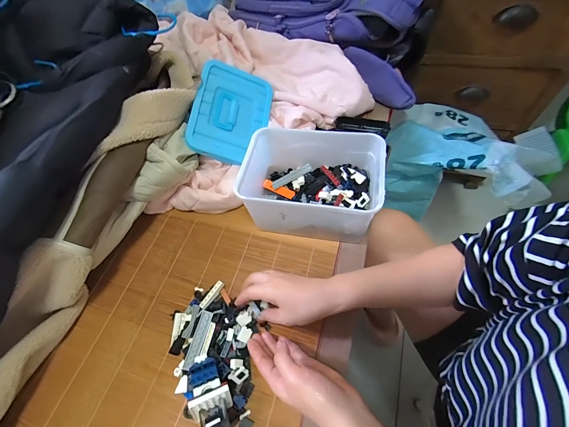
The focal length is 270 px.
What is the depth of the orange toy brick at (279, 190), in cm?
50.4
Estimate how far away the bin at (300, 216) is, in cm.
46.3
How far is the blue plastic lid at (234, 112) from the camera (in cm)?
54.7
